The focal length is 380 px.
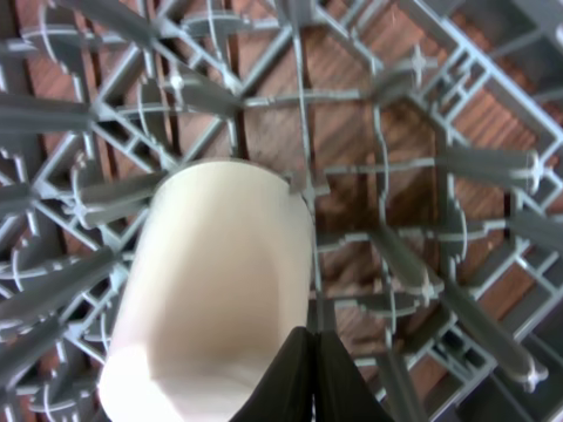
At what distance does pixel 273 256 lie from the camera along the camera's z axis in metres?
0.131

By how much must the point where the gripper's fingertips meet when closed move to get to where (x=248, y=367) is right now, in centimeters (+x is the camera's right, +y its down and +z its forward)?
(-1.6, 0.6, 0.6)

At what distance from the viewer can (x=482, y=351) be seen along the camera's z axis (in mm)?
207

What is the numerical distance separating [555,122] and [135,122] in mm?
222

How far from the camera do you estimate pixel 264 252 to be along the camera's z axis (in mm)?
129

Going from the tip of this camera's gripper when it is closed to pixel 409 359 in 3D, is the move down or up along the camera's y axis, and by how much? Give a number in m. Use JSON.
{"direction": "down", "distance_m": 0.049}

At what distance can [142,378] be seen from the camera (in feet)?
0.322

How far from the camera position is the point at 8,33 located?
202 millimetres

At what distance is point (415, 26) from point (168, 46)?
128 millimetres

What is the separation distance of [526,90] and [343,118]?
0.323 feet

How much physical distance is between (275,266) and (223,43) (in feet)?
0.383

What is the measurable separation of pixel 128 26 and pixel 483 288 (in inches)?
8.60

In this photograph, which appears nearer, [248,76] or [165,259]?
[165,259]

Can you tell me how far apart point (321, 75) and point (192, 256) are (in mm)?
128

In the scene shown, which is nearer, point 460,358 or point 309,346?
point 309,346

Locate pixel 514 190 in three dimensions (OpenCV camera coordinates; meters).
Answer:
(0.124, -0.011, 0.192)

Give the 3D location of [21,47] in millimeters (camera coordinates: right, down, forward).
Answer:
(-126, -80, 195)

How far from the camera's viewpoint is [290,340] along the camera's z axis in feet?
0.275

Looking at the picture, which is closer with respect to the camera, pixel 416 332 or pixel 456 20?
pixel 456 20

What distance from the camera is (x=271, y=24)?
18.3 cm

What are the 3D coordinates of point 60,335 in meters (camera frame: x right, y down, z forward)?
(-0.120, 0.068, 0.217)

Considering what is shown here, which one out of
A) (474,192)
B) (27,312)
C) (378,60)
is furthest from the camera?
(474,192)

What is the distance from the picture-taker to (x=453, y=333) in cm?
20.9

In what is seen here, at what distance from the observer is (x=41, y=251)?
0.212 metres

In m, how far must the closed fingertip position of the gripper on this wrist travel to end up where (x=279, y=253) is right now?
0.045

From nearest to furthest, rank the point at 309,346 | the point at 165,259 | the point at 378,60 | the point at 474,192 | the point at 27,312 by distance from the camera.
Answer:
the point at 309,346
the point at 165,259
the point at 27,312
the point at 378,60
the point at 474,192

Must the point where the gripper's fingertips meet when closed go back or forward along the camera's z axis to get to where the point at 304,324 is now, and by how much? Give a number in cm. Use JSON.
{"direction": "forward", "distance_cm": 3.6}
